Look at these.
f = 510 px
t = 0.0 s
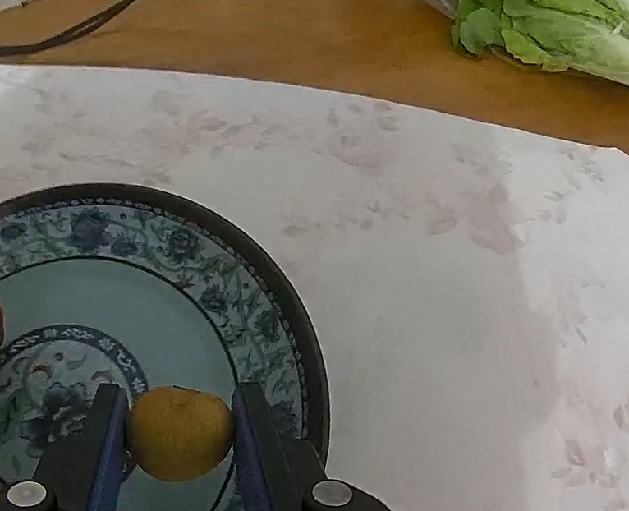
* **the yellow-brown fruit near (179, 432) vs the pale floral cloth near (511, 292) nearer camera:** the yellow-brown fruit
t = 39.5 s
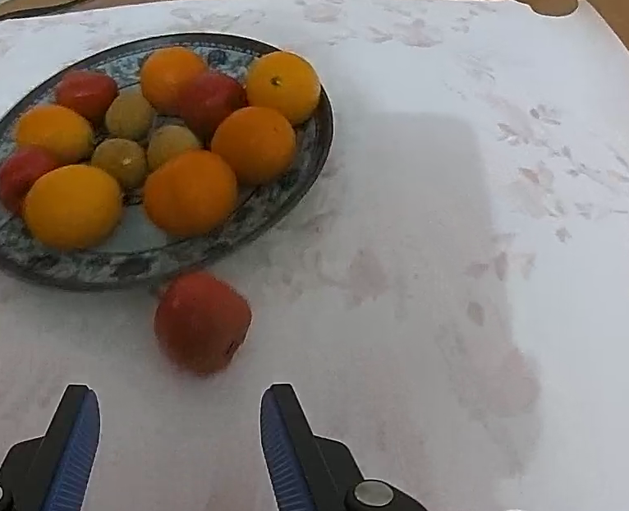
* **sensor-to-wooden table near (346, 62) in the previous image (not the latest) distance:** 27.6 cm
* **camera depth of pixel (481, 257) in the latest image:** 19.3 cm
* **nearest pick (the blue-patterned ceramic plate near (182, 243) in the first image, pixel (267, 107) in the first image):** the blue-patterned ceramic plate near (182, 243) in the first image
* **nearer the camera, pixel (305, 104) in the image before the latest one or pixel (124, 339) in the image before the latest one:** pixel (124, 339) in the image before the latest one
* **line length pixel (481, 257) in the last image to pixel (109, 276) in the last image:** 14.3 cm
